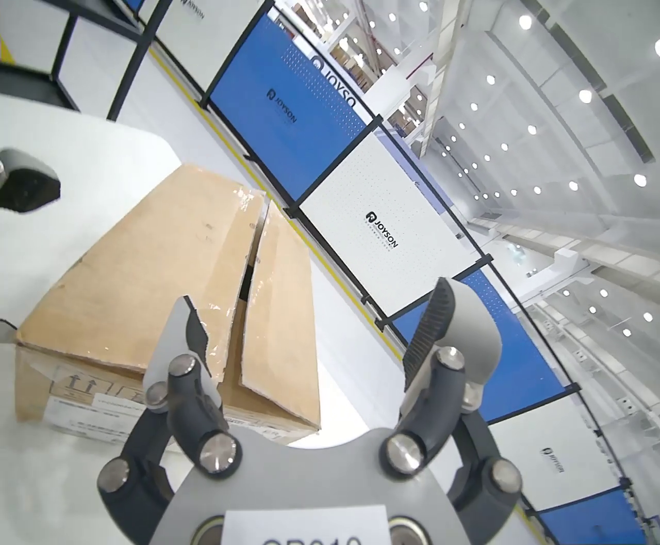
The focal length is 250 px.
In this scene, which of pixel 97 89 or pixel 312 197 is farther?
pixel 312 197

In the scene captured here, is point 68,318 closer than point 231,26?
Yes

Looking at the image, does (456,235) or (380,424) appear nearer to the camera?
(380,424)

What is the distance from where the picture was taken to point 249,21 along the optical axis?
210.0 cm

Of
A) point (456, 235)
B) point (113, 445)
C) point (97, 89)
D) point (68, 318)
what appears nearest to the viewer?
point (68, 318)

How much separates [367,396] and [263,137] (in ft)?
8.214

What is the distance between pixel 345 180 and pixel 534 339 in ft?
7.439

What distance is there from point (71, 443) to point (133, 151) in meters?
0.549

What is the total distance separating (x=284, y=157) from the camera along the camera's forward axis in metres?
2.452

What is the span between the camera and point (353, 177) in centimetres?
228.7

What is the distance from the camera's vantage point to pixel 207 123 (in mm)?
2315

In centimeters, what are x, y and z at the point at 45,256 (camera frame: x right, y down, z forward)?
(-35.1, -2.8, 29.9)

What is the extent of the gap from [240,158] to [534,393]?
3.639 meters

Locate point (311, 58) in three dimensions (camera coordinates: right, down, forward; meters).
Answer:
(-0.081, -1.943, 2.072)

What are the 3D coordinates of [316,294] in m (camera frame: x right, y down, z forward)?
(-0.033, 0.151, 1.892)

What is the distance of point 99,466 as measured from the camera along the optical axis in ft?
0.758

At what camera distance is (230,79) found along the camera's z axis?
236.8 centimetres

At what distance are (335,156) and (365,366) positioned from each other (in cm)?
184.1

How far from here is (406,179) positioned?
2.141 metres

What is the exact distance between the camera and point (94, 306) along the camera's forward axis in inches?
6.80

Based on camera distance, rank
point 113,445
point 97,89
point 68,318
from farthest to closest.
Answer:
1. point 97,89
2. point 113,445
3. point 68,318

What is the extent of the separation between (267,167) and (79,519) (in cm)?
272.8

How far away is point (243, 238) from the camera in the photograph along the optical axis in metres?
0.304
